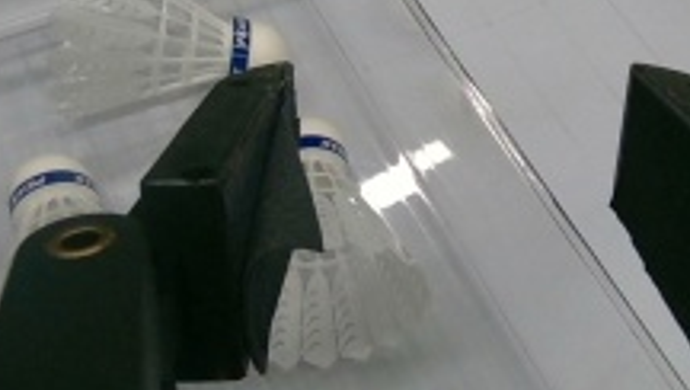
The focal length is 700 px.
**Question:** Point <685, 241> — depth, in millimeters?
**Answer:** 89 millimeters

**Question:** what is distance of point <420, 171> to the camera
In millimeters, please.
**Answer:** 265 millimeters

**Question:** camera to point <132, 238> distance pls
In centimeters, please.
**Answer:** 7.9 centimeters

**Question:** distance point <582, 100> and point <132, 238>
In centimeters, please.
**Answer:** 24.2 centimeters

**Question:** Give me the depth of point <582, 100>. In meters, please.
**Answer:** 0.283 meters

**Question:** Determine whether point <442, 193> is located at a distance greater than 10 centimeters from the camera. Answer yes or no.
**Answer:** yes

